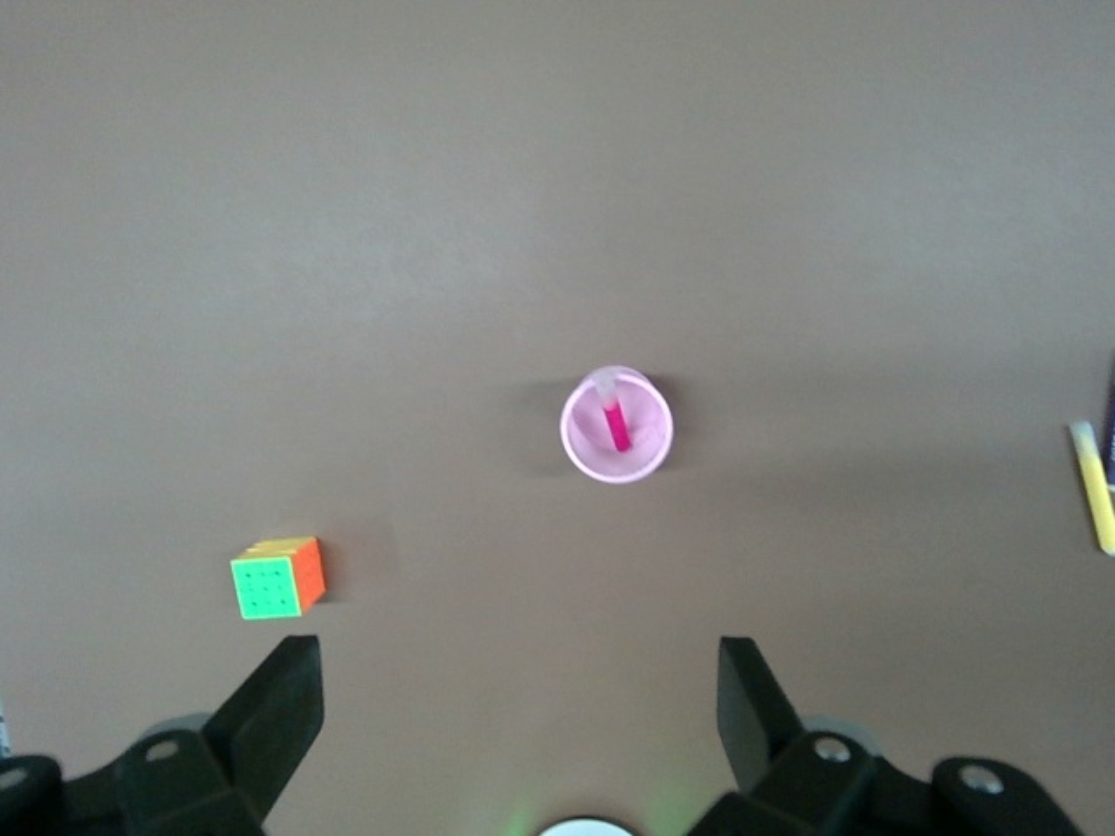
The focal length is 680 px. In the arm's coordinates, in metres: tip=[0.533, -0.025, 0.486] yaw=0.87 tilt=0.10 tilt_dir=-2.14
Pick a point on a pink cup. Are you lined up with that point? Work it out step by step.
Pink cup: at (610, 465)
Spot straight below the gripper: (601, 440)
Error right in the image: about 0.009 m
Error up in the image: about -0.017 m
Image right, in the arm's axes = (cos(yaw), sin(yaw)) = (cos(0.87), sin(0.87)) = (0.645, 0.764)
Image up, in the arm's axes = (-sin(yaw), cos(yaw)) = (-0.764, 0.645)
Move = error right * image right + error up * image up = 0.009 * (0.645, 0.764) + (-0.017) * (-0.764, 0.645) = (0.019, -0.004) m
Target = tip + move = (0.533, -0.025) + (0.019, -0.004) = (0.552, -0.029) m
Length of the move = sqrt(0.019^2 + (-0.004)^2) = 0.019 m
Lined up (within 0.02 m)? 0.019 < 0.02, so yes
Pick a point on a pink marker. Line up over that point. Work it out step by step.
Pink marker: at (605, 382)
Spot straight below the gripper: (601, 440)
Error right in the image: about 0.007 m
Error up in the image: about 0.057 m
Image right, in the arm's axes = (cos(yaw), sin(yaw)) = (cos(0.87), sin(0.87)) = (0.645, 0.764)
Image up, in the arm's axes = (-sin(yaw), cos(yaw)) = (-0.764, 0.645)
Move = error right * image right + error up * image up = 0.007 * (0.645, 0.764) + 0.057 * (-0.764, 0.645) = (-0.039, 0.042) m
Target = tip + move = (0.533, -0.025) + (-0.039, 0.042) = (0.494, 0.017) m
Length of the move = sqrt((-0.039)^2 + 0.042^2) = 0.057 m
Lined up to begin with (within 0.02 m)? 0.057 >= 0.02, so no
